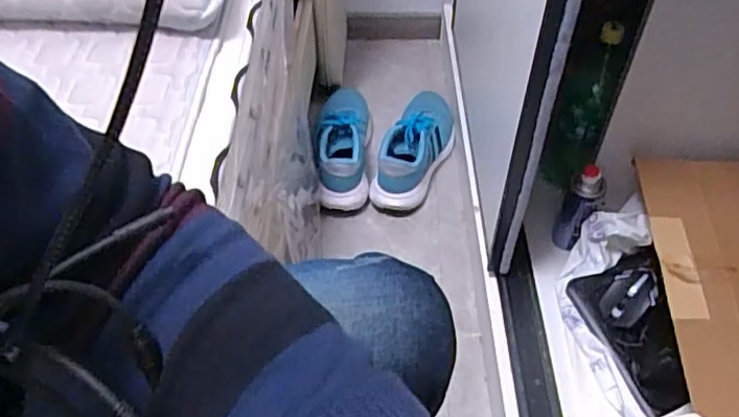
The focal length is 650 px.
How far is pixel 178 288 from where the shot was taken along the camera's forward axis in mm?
332

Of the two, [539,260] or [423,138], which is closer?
[539,260]

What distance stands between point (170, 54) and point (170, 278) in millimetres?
496

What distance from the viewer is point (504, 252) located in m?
0.936

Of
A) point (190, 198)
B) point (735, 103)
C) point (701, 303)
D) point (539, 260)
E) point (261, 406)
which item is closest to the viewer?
point (261, 406)

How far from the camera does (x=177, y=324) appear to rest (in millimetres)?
324

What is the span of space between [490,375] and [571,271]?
20.3cm

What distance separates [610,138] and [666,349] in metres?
0.326

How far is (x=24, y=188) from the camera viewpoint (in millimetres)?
278

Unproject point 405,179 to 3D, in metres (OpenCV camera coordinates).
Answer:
(0.066, -0.054, 1.207)

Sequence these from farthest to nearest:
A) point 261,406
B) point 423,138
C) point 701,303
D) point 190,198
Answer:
point 423,138 > point 701,303 > point 190,198 > point 261,406

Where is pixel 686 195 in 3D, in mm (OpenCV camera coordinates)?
(453, -18, 930)

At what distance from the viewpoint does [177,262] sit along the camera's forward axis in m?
0.340

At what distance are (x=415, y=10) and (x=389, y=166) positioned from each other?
560mm

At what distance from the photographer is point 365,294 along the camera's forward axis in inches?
16.67

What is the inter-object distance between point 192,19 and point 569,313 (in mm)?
643

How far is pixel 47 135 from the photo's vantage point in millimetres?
303

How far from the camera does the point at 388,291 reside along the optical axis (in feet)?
1.405

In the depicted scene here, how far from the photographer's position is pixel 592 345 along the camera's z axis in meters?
0.900

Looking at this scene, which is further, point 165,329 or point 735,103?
point 735,103

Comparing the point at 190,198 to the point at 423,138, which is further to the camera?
the point at 423,138

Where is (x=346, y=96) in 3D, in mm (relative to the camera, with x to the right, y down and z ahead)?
(-48, -232, 1360)

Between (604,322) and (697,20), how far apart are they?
0.411m
